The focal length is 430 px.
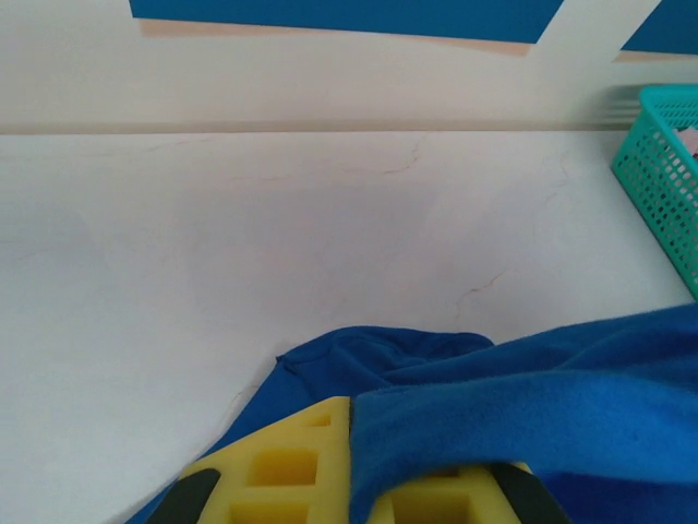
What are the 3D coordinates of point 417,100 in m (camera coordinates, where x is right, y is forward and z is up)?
(0.082, 0.518, 0.194)

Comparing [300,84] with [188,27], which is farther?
[300,84]

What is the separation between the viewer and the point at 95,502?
0.982ft

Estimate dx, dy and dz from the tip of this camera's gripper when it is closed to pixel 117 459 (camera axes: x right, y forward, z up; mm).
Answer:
(-174, 221, -111)

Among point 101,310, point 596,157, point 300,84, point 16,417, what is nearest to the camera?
point 16,417

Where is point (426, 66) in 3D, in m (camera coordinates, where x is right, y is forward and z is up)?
(0.086, 0.475, 0.217)

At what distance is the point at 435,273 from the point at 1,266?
1.309ft

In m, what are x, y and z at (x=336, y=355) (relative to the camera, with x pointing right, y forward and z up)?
(-0.012, 0.375, -0.082)

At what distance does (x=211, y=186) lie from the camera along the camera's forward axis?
0.445 m

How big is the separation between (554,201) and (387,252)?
25.1 centimetres

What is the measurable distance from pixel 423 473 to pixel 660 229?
24.35 inches

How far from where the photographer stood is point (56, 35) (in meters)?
0.359

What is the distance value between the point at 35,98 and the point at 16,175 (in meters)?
0.075

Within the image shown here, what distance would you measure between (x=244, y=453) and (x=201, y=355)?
12.56 inches

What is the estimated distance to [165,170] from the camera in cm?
44.2

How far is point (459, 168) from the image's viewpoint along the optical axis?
538 millimetres

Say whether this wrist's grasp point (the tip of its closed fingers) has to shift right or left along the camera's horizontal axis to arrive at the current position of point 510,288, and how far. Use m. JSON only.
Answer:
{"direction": "right", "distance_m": 0.175}

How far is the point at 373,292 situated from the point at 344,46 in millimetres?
248

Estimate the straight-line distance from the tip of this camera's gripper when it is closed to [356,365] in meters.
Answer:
0.274

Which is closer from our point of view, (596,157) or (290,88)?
(290,88)

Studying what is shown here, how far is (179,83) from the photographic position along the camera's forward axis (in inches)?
16.67

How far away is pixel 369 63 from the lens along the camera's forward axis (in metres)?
0.455

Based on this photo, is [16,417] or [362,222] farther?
[362,222]

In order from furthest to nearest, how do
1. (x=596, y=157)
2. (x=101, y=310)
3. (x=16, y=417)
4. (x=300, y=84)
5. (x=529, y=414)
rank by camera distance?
(x=596, y=157)
(x=300, y=84)
(x=101, y=310)
(x=16, y=417)
(x=529, y=414)

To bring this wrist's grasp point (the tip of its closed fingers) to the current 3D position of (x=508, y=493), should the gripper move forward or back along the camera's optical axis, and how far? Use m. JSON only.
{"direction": "back", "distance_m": 0.037}

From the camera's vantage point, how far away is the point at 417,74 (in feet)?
1.583

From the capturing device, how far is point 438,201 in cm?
50.4
